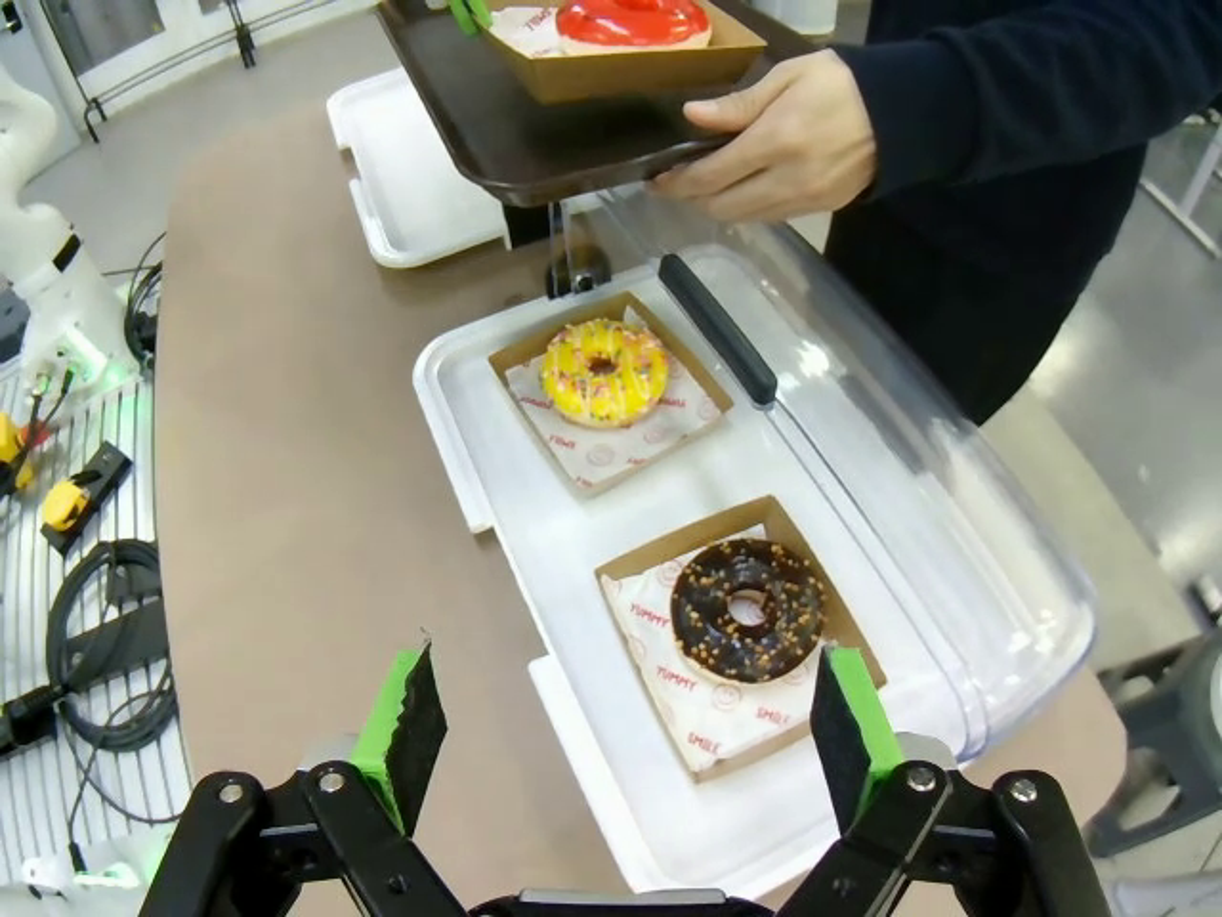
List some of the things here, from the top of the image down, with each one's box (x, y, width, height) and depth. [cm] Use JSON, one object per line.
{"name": "cardboard food tray", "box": [485, 0, 283, 105], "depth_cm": 32.9}
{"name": "white plastic tray", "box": [327, 69, 179, 198], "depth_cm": 67.2}
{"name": "clear plastic lid", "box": [586, 187, 508, 573], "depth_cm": 25.1}
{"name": "white plastic tray", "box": [414, 269, 554, 627], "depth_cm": 35.9}
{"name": "cardboard food tray", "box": [489, 292, 244, 205], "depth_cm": 53.0}
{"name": "yellow donut", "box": [540, 319, 128, 109], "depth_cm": 50.3}
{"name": "cardboard food tray", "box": [594, 497, 292, 284], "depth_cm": 39.6}
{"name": "chocolate donut", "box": [670, 539, 157, 145], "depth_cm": 40.2}

